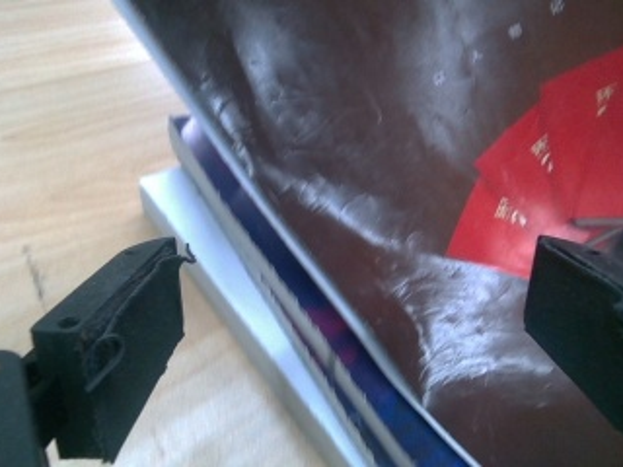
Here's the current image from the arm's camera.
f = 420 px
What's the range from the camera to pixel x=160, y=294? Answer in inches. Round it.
Approx. 3 inches
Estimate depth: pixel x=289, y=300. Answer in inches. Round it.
Approx. 6 inches
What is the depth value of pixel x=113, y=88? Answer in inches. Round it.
Approx. 11 inches
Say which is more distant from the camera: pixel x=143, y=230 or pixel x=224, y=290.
Pixel x=143, y=230
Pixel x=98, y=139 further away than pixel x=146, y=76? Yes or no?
No
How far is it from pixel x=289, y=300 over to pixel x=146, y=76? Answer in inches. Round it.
Approx. 8 inches
